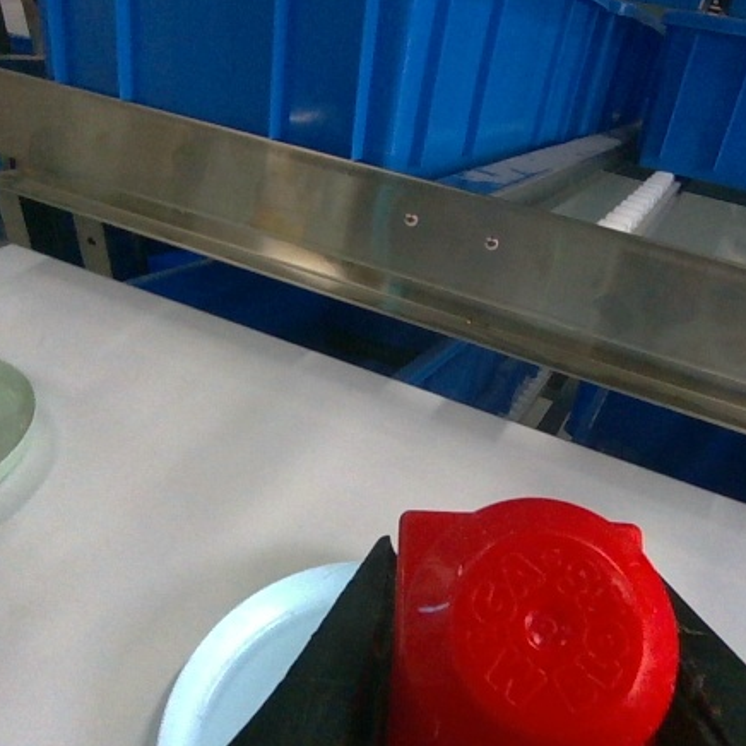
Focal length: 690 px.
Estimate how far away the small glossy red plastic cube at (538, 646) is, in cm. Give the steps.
True size ≈ 2.9 cm
Opposite edges: (396, 637), (676, 655)
Apparent size = √((676 - 396)² + (655 - 637)²) = 281 px
Depth = focal length × true size / apparent size = 690 × 2.9 / 281 = 7.1 cm
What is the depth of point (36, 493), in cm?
43.4
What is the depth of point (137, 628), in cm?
36.9
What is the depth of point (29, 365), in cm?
53.4
